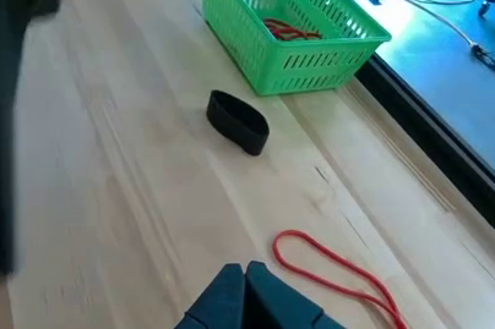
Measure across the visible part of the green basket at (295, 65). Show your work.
True size ≈ 12.9 cm
Opposite edges: (222, 43), (380, 43)
Apparent size = 380 − 222 = 158 px
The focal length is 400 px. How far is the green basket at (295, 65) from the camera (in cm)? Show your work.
Distance from the camera = focal length × true size / apparent size = 400 × 12.9 / 158 = 32.7 cm
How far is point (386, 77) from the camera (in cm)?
34.8
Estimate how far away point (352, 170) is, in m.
0.295
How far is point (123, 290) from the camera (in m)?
0.205
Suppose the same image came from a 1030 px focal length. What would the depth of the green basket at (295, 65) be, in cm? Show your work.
Distance from the camera = focal length × true size / apparent size = 1030 × 12.9 / 158 = 84.1 cm
